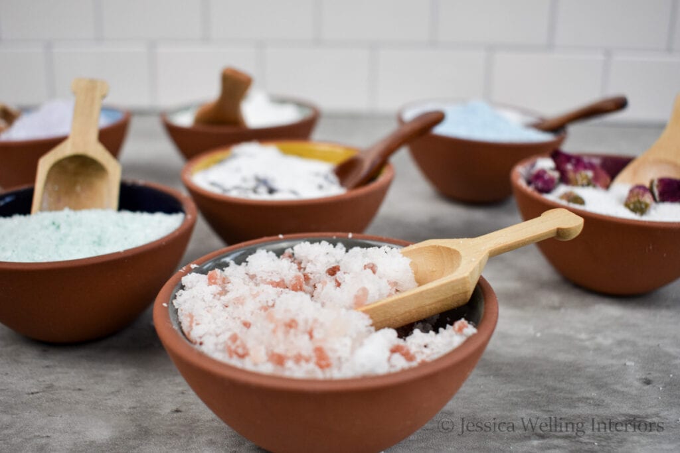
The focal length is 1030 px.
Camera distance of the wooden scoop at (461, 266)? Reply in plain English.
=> 37.0 centimeters, roughly.
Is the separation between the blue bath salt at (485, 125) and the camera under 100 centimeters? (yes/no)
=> Yes
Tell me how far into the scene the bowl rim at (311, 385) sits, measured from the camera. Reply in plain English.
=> 32.0 centimeters from the camera.
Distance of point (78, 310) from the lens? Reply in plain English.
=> It's 41.8 centimeters away.
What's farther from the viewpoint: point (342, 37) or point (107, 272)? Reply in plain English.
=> The farther one is point (342, 37).
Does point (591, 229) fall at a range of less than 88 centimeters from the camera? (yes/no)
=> Yes
